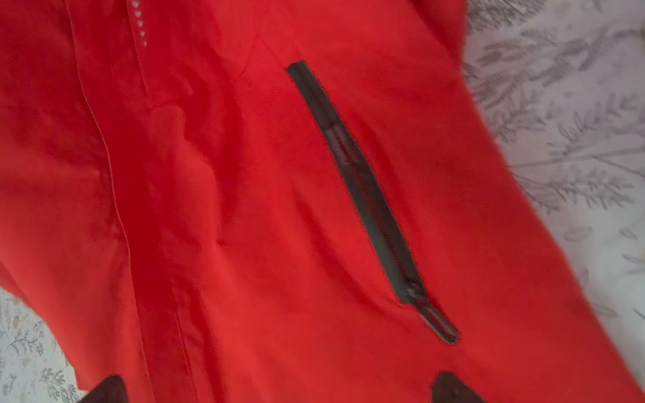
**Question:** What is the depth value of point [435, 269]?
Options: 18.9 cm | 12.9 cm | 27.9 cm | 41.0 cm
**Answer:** 18.9 cm

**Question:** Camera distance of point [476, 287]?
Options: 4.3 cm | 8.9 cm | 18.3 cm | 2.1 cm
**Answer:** 18.3 cm

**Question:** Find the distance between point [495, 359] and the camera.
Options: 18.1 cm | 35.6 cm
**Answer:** 18.1 cm

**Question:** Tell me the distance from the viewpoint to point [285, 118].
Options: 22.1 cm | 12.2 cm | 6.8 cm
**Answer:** 22.1 cm

